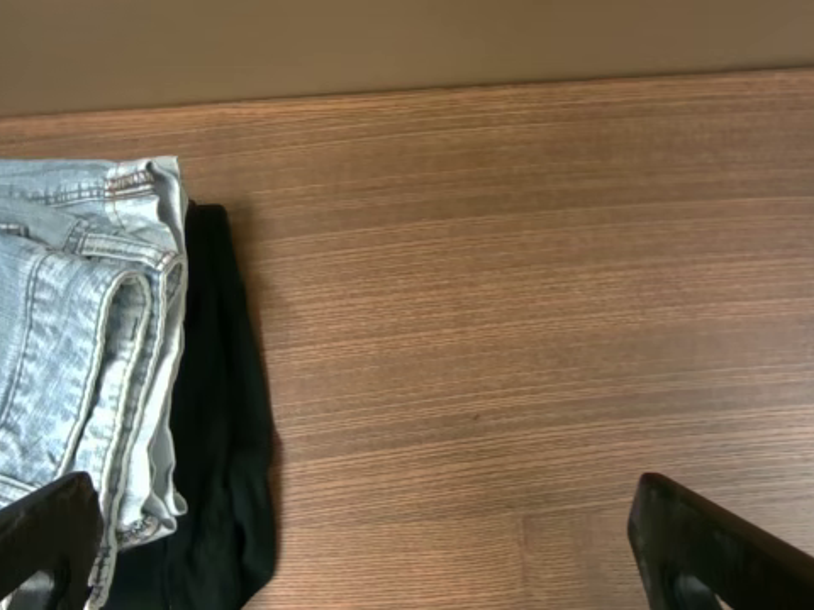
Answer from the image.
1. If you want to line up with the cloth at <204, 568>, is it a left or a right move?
Left, that's it.
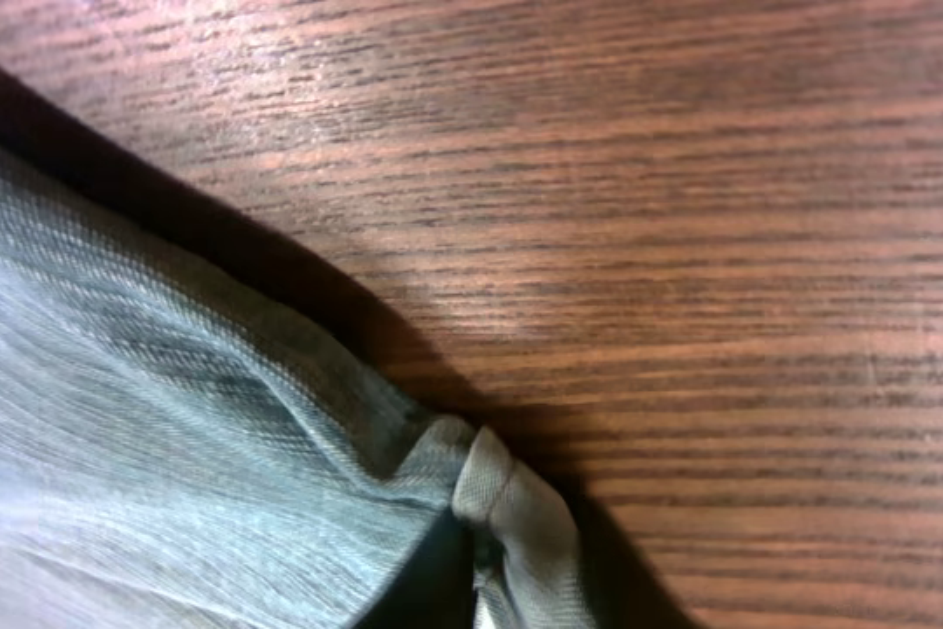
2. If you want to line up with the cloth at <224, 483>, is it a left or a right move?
Left, that's it.
